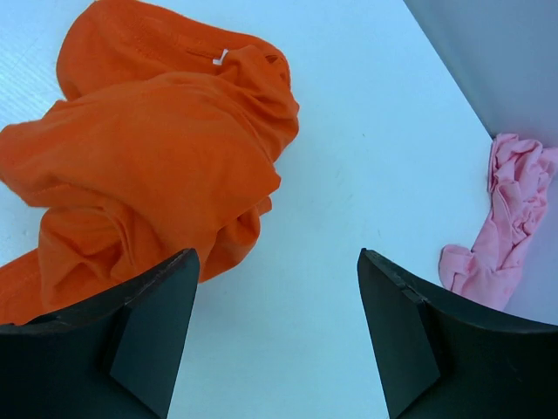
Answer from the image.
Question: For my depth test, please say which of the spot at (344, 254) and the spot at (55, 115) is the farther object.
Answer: the spot at (344, 254)

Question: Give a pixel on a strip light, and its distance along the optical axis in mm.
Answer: I can't see the strip light here.

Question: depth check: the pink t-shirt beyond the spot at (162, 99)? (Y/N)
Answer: Y

